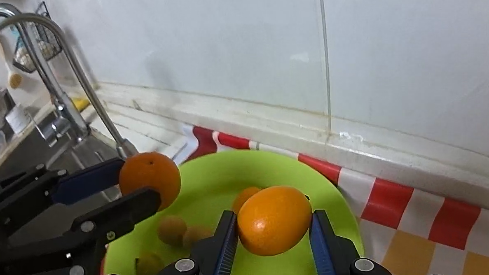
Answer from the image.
Question: If one sentence says the tap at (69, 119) is not left of centre and another says the tap is not right of centre, which sentence is wrong, the second or the first?
Answer: The first

Question: If the tap had been mistakenly moved to exactly where the yellow fruit at (273, 221) is, which way would it need to go back in the image, right or left?
Answer: Left

Question: Suppose the lens is sharp at the distance of the tap. Is the yellow fruit at (273, 221) blurry from being behind the focus or in front of the focus?
Answer: In front of the focus

Question: If a point cloud filter discards everything beyond a cutoff distance, which of the tap or the yellow fruit at (273, 221) could survive while the other is cut?
Answer: The yellow fruit

Question: Suppose the photo is turned upside down. Does the yellow fruit at (273, 221) end up nearer the top than the tap?
Answer: Yes

